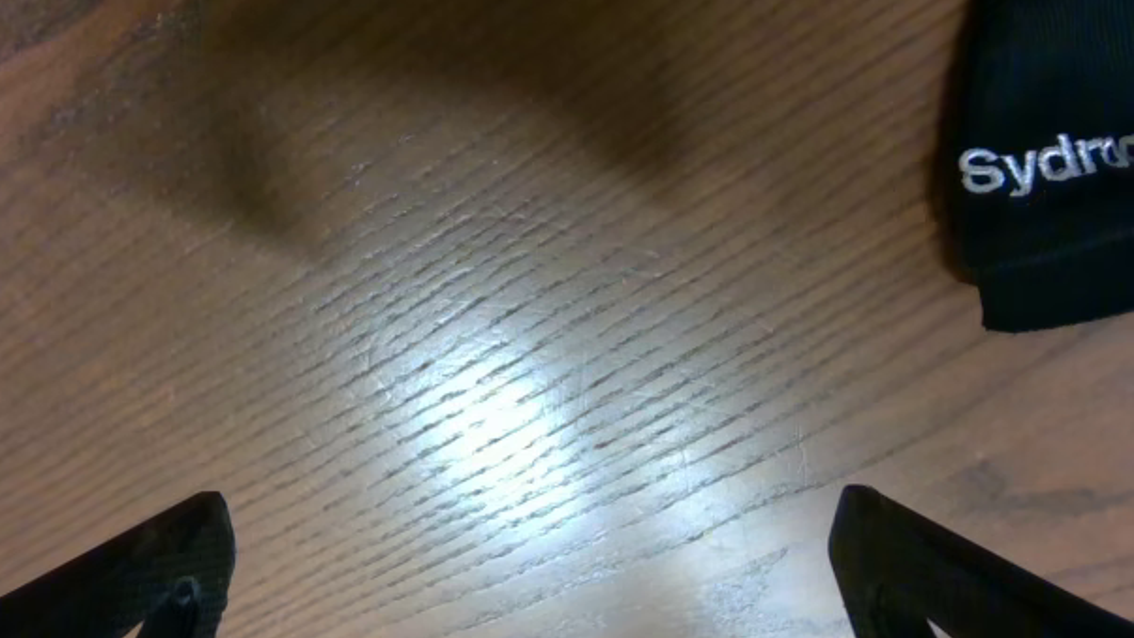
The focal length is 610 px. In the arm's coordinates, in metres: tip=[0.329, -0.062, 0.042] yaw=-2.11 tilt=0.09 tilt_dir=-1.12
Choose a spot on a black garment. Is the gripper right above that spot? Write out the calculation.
Black garment: pixel (1040, 189)
Spot straight below the gripper: (515, 387)
Error right in the picture: about 0.106 m
Error up in the picture: about 0.048 m
Picture right, in the arm's axes = (cos(yaw), sin(yaw)) = (cos(-2.11), sin(-2.11)) = (-0.513, -0.858)
Picture up, in the arm's axes = (-sin(yaw), cos(yaw)) = (0.858, -0.513)
Move = error right * picture right + error up * picture up = 0.106 * (-0.513, -0.858) + 0.048 * (0.858, -0.513) = (-0.013, -0.116) m
Target = tip + move = (0.329, -0.062) + (-0.013, -0.116) = (0.316, -0.178) m
Distance to move = sqrt((-0.013)^2 + (-0.116)^2) = 0.117 m
Lined up (within 0.02 m)? 0.117 >= 0.02, so no
